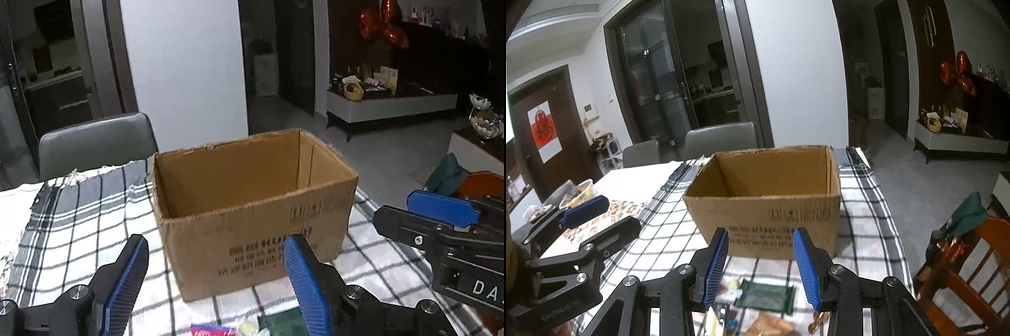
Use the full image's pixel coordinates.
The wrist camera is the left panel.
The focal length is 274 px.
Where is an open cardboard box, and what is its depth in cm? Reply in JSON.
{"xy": [250, 204], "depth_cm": 26.5}
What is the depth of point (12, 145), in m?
1.382
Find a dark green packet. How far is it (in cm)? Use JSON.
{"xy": [282, 325], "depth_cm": 27.9}
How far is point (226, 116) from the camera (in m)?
1.526
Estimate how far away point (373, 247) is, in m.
0.368
